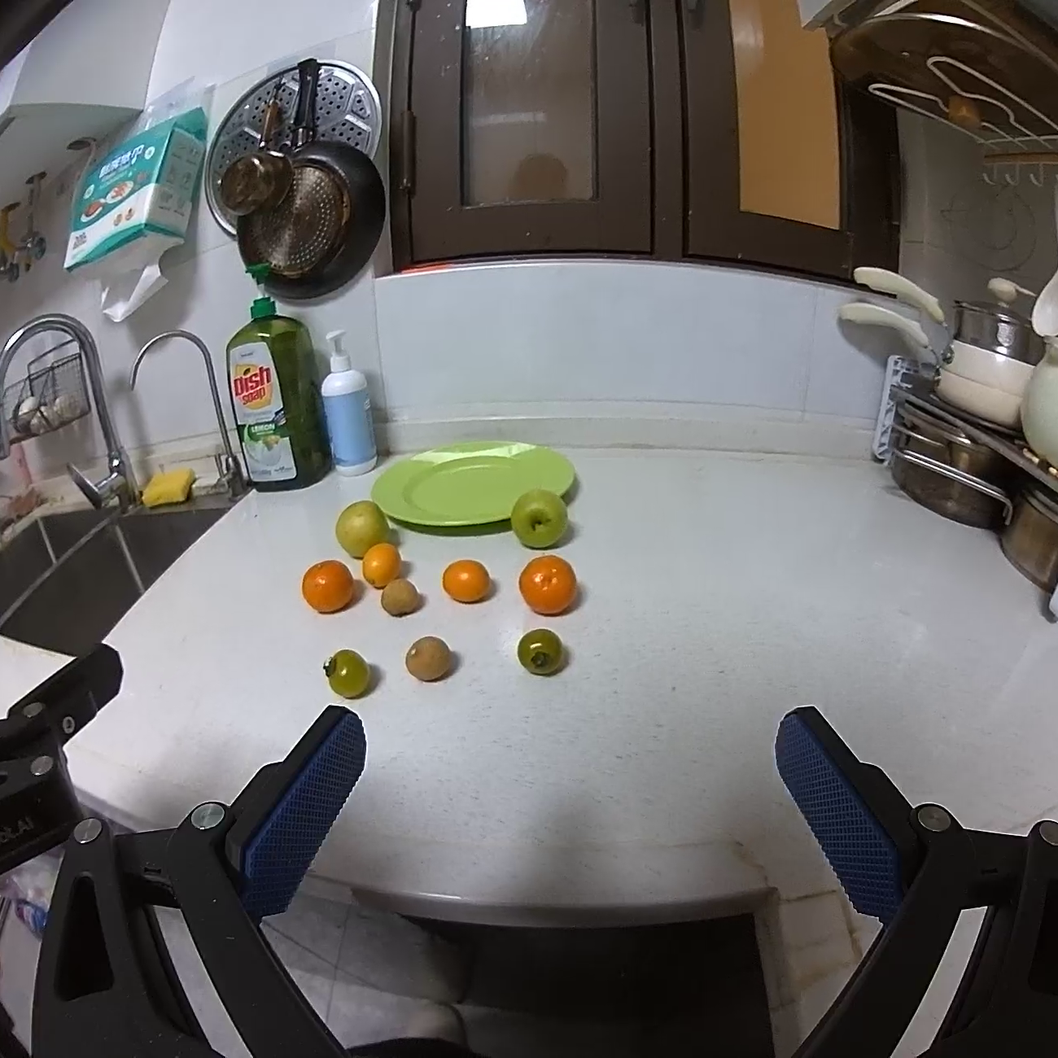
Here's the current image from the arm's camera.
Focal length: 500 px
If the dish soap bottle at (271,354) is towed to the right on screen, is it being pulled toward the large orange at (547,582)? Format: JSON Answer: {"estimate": "yes"}
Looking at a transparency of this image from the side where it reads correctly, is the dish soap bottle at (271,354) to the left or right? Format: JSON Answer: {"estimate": "left"}
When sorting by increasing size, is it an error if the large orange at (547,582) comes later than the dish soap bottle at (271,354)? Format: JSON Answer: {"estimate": "yes"}
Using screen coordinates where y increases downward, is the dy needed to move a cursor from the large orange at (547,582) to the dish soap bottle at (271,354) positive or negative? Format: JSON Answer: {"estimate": "negative"}
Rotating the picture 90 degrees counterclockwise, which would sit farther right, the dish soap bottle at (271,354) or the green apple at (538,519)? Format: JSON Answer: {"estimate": "the green apple"}
